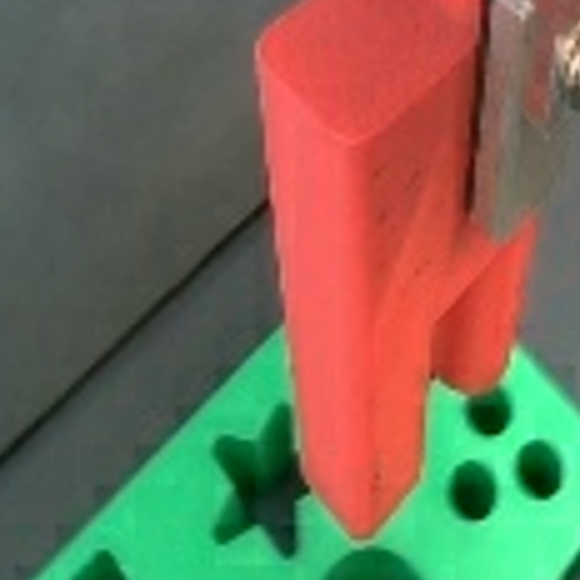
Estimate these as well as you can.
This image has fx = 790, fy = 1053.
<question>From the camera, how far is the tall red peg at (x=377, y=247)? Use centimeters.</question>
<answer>13.0 cm</answer>
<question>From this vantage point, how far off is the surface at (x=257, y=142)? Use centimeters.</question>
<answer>47.2 cm</answer>
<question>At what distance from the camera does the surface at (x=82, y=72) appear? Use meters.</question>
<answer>0.430 m</answer>
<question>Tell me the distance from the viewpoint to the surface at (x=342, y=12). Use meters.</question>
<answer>0.127 m</answer>
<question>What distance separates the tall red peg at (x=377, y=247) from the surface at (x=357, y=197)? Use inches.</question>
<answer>0.4 in</answer>
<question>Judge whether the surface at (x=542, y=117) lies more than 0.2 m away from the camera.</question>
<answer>nope</answer>
